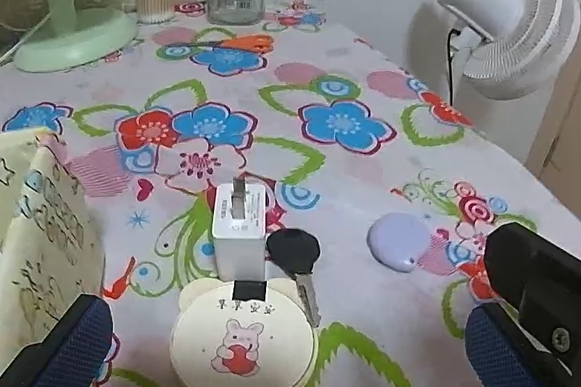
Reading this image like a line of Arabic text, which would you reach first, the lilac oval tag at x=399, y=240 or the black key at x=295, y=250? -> the lilac oval tag
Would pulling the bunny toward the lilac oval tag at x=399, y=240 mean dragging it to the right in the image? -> yes
